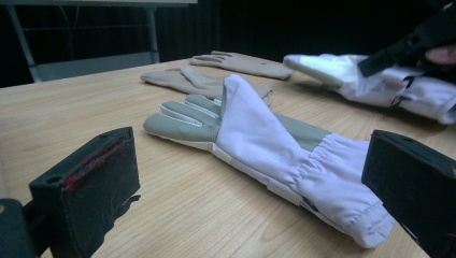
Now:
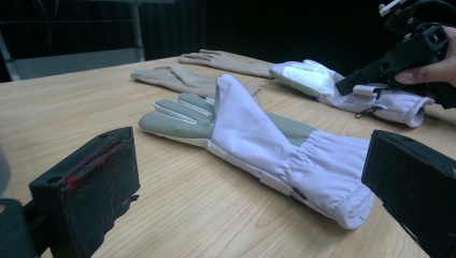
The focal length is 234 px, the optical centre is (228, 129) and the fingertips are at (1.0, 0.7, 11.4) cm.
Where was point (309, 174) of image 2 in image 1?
[321, 182]
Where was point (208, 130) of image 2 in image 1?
[213, 133]
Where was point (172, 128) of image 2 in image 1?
[177, 130]
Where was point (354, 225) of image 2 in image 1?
[374, 243]
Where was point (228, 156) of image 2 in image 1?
[233, 161]
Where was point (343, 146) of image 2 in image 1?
[360, 152]
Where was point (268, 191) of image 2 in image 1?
[276, 200]
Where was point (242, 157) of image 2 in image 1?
[248, 162]
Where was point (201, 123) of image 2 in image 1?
[207, 125]
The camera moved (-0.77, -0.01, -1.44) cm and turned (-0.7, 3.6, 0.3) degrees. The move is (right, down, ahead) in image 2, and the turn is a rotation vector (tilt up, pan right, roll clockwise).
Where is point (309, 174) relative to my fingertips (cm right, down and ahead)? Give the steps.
Same point in image 1: (321, 182)
Lens distortion: small
With the camera's turn undone = (321, 182) rotated by (0.7, -3.6, -0.3) degrees = (304, 177)
Shift in x = 304 − 309 = -5 px, too small to triangulate
Depth ≈ 17.4 cm
Right of the camera = (x − centre x) × depth ÷ focal length = (309 − 228) × 17.4 ÷ 234 = 6.0 cm
Down from the camera = (y − centre y) × depth ÷ focal length = (174 − 129) × 17.4 ÷ 234 = 3.3 cm
Offset = (right, down, depth) − fingertips = (6.0, 3.3, 17.4) − (1.0, 0.7, 11.4) = (5.0, 2.6, 6.0) cm
Would closing now pinch that exact spot? no
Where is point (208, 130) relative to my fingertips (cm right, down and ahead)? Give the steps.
Same point in image 1: (213, 133)
Lens distortion: small
With the camera's turn undone = (213, 133) rotated by (0.7, -3.6, -0.3) degrees = (198, 130)
Shift in x = 198 − 208 = -10 px
Pixels from centre = 198 − 228 = -30 px
Depth = (focal length × move right − pixels from centre × move ahead) ÷ shift = (234 × (-0.77) − (-30) × (-1.44)) ÷ (-10) = (-180.18 − 43.2) ÷ (-10) = -223.38 ÷ (-10) = 22.3 cm
Right of the camera = (x − centre x) × depth ÷ focal length = (208 − 228) × 22.3 ÷ 234 = -1.9 cm
Down from the camera = (y − centre y) × depth ÷ focal length = (130 − 129) × 22.3 ÷ 234 = 0.1 cm
Offset = (right, down, depth) − fingertips = (-1.9, 0.1, 22.3) − (1.0, 0.7, 11.4) = (-2.9, -0.6, 10.9) cm
Would closing now pinch that exact spot? no
